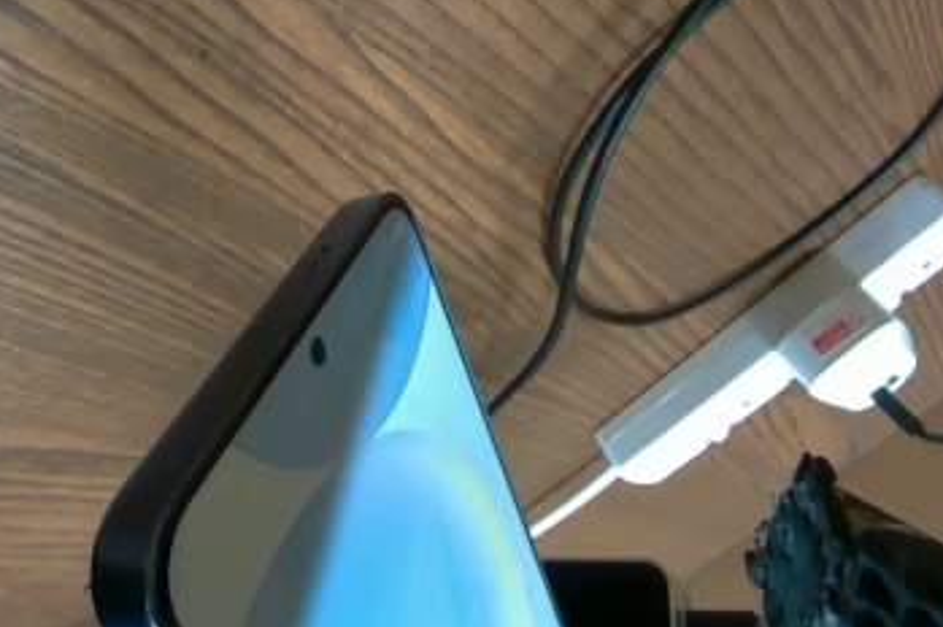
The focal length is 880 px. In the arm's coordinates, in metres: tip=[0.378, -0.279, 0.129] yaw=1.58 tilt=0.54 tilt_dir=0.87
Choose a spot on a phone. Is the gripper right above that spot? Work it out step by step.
Phone: pixel (320, 560)
Where the gripper would land: (339, 481)
Error right in the picture ~ -0.005 m
Error up in the picture ~ -0.003 m
Picture right, in the arm's axes = (cos(yaw), sin(yaw)) = (cos(1.58), sin(1.58)) = (-0.009, 1.000)
Picture up, in the arm's axes = (-sin(yaw), cos(yaw)) = (-1.000, -0.009)
Move = error right * picture right + error up * picture up = -0.005 * (-0.009, 1.000) + (-0.003) * (-1.000, -0.009) = (0.003, -0.005) m
Goal = tip + move = (0.378, -0.279) + (0.003, -0.005) = (0.381, -0.284) m
Length of the move = sqrt(0.003**2 + (-0.005)**2) = 0.006 m
Lined up (within 0.02 m)? 0.006 < 0.02, so yes
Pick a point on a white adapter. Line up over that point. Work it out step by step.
White adapter: pixel (825, 336)
Where the gripper would land: (339, 481)
Error right in the picture ~ 0.269 m
Error up in the picture ~ -0.227 m (measured in the arm's xy plane; from this camera angle, the point appears above the landing spot)
Picture right, in the arm's axes = (cos(yaw), sin(yaw)) = (cos(1.58), sin(1.58)) = (-0.009, 1.000)
Picture up, in the arm's axes = (-sin(yaw), cos(yaw)) = (-1.000, -0.009)
Move = error right * picture right + error up * picture up = 0.269 * (-0.009, 1.000) + (-0.227) * (-1.000, -0.009) = (0.225, 0.271) m
Goal = tip + move = (0.378, -0.279) + (0.225, 0.271) = (0.603, -0.008) m
Length of the move = sqrt(0.225**2 + 0.271**2) = 0.352 m
Lined up to begin with (within 0.02 m)? 0.352 >= 0.02, so no
